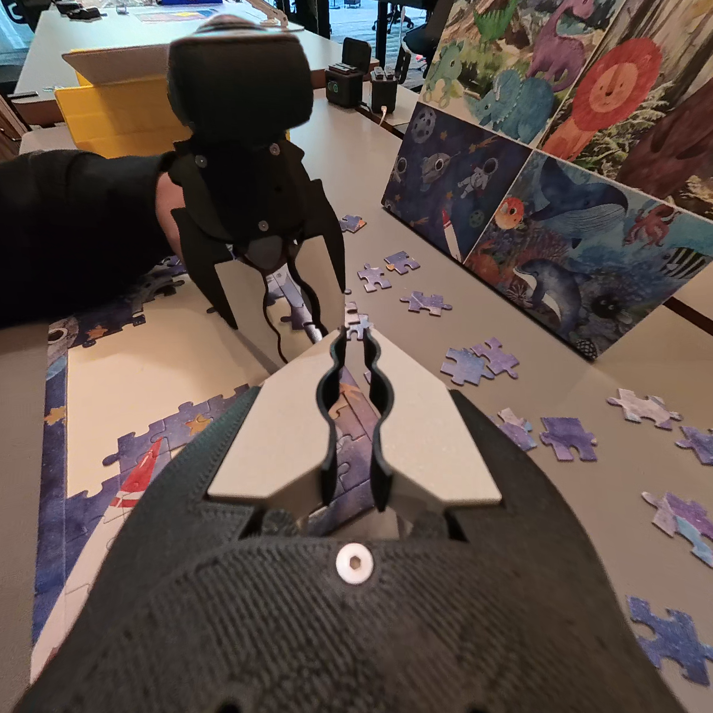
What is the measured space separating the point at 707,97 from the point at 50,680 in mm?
355

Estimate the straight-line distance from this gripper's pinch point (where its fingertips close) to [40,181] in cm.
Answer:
26.2

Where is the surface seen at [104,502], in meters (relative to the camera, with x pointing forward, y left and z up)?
(0.188, 0.158, -0.092)

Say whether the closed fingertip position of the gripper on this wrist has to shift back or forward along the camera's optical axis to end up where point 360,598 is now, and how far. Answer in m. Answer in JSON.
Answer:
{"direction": "back", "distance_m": 0.107}

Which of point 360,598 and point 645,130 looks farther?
point 645,130

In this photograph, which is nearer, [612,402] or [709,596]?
[709,596]

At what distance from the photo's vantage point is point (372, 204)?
40.1 cm

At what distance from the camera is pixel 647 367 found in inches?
9.91

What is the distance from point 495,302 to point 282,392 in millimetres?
266

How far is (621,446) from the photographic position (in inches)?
8.38

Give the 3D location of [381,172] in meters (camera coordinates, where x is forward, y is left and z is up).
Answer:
(0.454, -0.038, 0.280)

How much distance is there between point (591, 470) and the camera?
20.3 centimetres

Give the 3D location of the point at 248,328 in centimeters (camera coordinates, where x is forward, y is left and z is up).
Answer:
(19.1, 6.9, 1.8)

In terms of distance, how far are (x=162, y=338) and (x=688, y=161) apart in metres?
0.406

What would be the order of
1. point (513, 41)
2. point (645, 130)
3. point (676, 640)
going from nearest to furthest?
point (676, 640) < point (645, 130) < point (513, 41)

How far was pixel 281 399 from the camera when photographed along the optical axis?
0.295ft

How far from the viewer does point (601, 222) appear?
231 millimetres

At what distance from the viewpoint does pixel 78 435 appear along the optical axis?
0.214m

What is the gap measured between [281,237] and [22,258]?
20.5 centimetres

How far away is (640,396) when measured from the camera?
23.6cm

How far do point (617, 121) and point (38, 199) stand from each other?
0.420m

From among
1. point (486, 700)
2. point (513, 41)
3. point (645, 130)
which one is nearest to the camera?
point (486, 700)

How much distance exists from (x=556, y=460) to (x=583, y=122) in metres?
0.253

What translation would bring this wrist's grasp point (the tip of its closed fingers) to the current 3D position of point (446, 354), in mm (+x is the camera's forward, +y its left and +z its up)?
(105, -77, -12)

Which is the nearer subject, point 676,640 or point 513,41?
point 676,640

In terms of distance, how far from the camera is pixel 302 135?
21.06 inches

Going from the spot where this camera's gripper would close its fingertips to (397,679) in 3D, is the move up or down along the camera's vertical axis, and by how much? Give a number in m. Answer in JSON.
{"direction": "down", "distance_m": 0.056}
